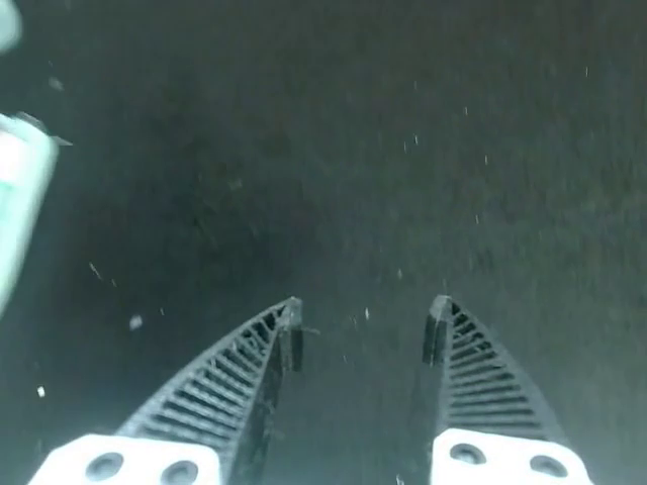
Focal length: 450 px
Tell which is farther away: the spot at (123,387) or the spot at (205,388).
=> The spot at (123,387).
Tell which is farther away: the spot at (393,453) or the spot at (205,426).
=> The spot at (393,453).
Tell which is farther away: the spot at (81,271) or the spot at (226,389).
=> The spot at (81,271).
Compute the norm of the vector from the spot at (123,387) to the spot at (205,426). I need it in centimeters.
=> 18.5cm.
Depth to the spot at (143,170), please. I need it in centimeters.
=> 27.0cm.
